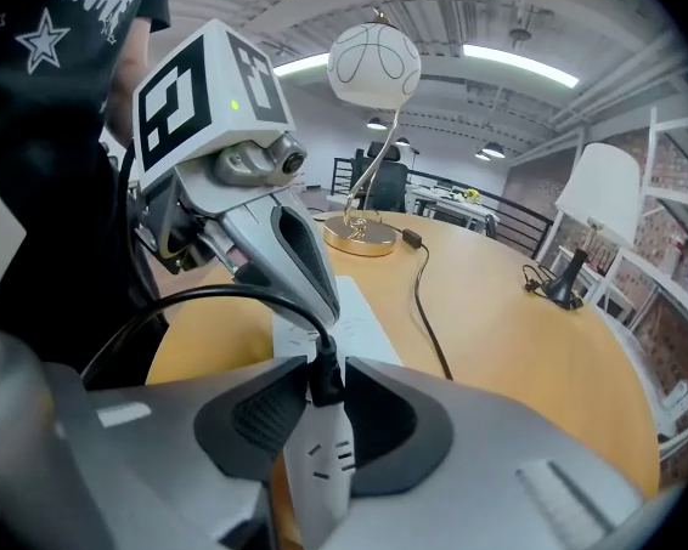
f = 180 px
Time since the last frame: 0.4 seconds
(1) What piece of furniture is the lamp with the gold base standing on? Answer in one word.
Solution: Table
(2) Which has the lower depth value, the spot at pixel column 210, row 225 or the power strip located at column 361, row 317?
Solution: the spot at pixel column 210, row 225
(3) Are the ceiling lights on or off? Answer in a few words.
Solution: They are on.
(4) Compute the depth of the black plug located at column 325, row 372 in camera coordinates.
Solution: 9.9 centimetres
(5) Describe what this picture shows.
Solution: Two grey grippers are working over a white power strip on a round wooden table with two lamps, in a large room with a desk and an office chair in the background.
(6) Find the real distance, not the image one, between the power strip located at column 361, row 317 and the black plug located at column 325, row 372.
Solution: 8.7 centimetres
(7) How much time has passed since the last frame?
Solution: 0.4 seconds have passed since the last frame.
